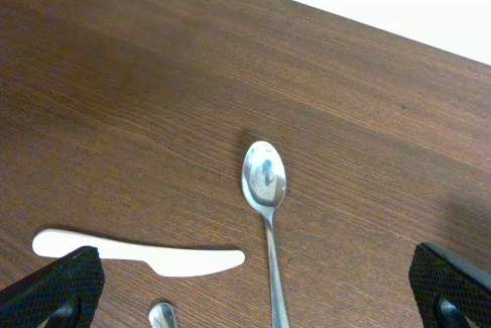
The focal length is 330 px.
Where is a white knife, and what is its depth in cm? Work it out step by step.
Position in the image: (178, 262)
Opposite edges: (32, 243), (234, 267)
Size in the image = sqrt((234 - 32)^2 + (267 - 243)^2) = 203 px
Real size: about 17.3 cm
Depth = focal length * real size / size in the image = 330 * 17.3 / 203 = 28.1 cm
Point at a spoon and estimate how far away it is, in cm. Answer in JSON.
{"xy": [263, 180], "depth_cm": 29.6}
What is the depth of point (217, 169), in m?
0.317
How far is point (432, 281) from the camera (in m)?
0.085
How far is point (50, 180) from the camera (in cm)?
30.3
